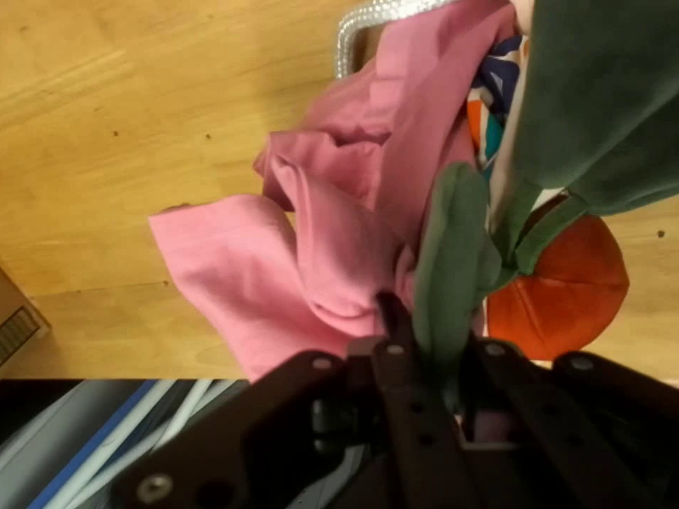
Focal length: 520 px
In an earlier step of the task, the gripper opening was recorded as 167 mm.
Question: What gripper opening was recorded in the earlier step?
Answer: The recorded gripper opening was 167 mm.

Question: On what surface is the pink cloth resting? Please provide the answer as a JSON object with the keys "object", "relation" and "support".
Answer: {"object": "pink cloth", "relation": "on", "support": "wooden surface"}

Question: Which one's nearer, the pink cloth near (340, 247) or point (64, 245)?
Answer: the pink cloth near (340, 247)

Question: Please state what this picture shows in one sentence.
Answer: The picture shows a black gripper over a pile of colourful fabric items on a light wooden surface.

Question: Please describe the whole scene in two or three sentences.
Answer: A crumpled pink cloth lies on a light wooden surface beside green, orange and patterned fabric items, with a shiny silver band near the top. A black mechanical gripper extends into view from the bottom. Part of a cardboard box is visible at the left, and white and blue strips or tubes appear beyond the edge of the surface.

